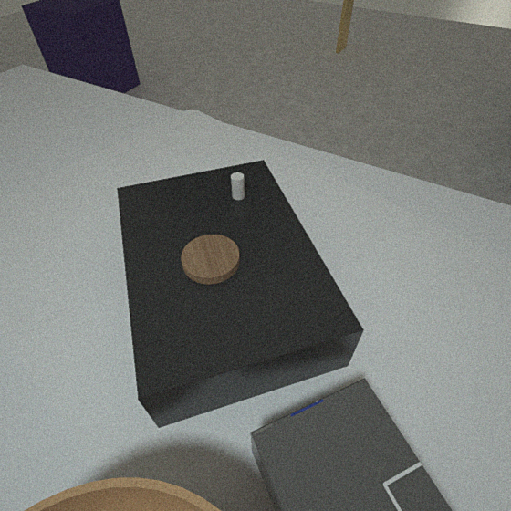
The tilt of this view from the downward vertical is 41 degrees.
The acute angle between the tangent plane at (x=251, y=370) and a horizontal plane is 90 degrees.
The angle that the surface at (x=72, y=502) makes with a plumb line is 3 degrees.
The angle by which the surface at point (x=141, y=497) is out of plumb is 10 degrees.
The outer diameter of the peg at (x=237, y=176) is 11 mm.
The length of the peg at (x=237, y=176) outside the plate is 22 mm.
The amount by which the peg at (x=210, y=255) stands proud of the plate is 7 mm.
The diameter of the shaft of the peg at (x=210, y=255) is 44 mm.
